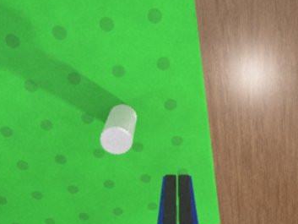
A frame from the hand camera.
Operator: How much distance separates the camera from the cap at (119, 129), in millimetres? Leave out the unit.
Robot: 151
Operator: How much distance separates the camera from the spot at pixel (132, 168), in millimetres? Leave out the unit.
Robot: 200
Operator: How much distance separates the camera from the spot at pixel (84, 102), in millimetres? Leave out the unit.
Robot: 179
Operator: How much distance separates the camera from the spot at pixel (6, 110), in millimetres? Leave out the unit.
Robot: 183
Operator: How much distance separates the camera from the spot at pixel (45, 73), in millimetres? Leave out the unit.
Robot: 171
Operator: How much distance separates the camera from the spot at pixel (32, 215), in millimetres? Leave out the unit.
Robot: 222
